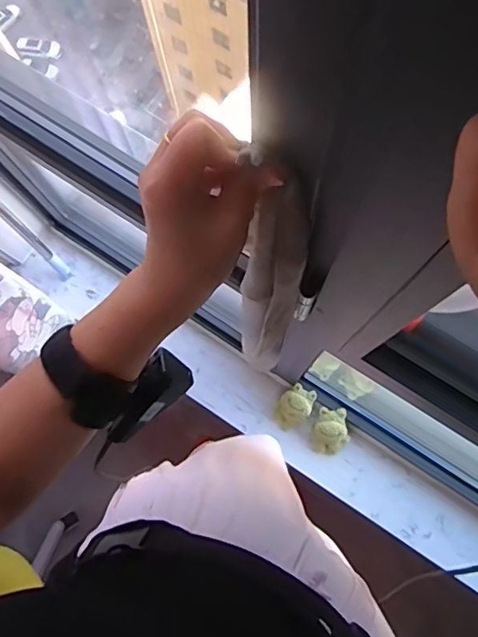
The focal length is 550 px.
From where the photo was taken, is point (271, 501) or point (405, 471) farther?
point (405, 471)

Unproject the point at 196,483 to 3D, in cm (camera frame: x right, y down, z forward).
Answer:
(-3.8, 14.9, 51.0)

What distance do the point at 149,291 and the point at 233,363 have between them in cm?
98.8

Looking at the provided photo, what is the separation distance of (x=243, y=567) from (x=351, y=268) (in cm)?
76.4

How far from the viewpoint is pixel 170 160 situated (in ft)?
0.929

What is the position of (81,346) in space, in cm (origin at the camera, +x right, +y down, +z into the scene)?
(-9.4, 1.6, 33.2)

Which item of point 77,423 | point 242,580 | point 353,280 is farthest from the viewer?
point 353,280

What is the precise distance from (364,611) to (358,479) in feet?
2.741

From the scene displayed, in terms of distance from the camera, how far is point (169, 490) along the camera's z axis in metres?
0.492

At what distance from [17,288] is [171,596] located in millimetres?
705

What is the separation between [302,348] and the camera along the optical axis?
3.840 ft

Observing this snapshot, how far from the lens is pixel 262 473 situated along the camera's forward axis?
0.601 metres

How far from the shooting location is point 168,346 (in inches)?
51.52

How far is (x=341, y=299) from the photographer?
44.39 inches

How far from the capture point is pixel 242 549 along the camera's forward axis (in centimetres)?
42.8

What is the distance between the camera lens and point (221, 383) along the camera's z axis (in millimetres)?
1314

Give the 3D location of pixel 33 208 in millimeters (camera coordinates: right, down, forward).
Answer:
(-478, -256, 1284)

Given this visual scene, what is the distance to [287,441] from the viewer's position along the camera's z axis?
4.241ft

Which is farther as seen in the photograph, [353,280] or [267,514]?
[353,280]

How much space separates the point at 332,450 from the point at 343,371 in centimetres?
17.9

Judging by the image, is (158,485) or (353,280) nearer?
(158,485)

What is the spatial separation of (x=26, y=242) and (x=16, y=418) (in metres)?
1.100

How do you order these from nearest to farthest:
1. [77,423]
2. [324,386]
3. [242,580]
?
[77,423], [242,580], [324,386]
